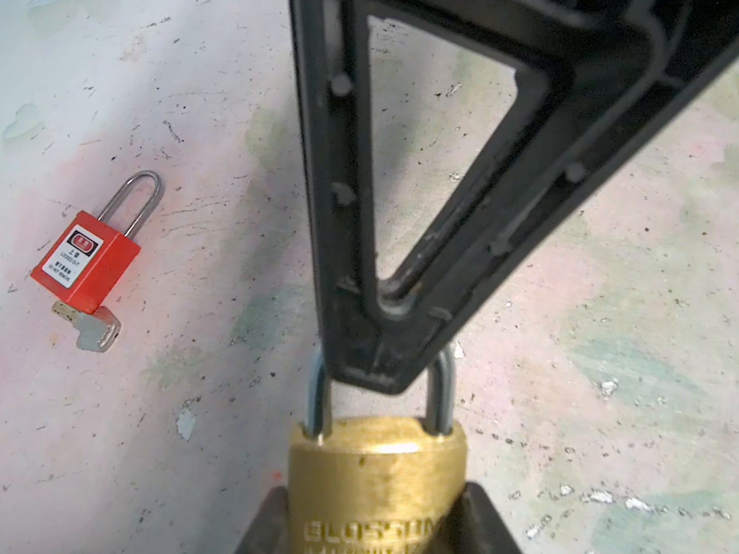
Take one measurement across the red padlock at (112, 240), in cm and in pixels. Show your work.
True span ≈ 4.2 cm
Edge pixels: (78, 214), (134, 257)
Span in pixels = √((134 − 78)² + (257 − 214)²) = 71 px
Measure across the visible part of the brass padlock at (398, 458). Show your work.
True span ≈ 3.5 cm
Edge pixels: (290, 460), (466, 458)
Span in pixels = √((466 − 290)² + (460 − 458)²) = 176 px
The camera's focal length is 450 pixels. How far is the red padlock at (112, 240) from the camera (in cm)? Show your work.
Depth = focal length × true span ÷ span in pixels = 450 × 4.2 ÷ 71 = 26.6 cm
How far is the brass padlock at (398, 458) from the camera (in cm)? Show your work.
Depth = focal length × true span ÷ span in pixels = 450 × 3.5 ÷ 176 = 8.9 cm
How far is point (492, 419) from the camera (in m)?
0.195
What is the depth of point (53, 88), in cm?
37.6
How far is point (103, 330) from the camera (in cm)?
26.0
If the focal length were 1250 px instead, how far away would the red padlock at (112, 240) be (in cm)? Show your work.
Depth = focal length × true span ÷ span in pixels = 1250 × 4.2 ÷ 71 = 73.9 cm
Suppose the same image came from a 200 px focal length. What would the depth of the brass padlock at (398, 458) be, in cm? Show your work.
Depth = focal length × true span ÷ span in pixels = 200 × 3.5 ÷ 176 = 4.0 cm
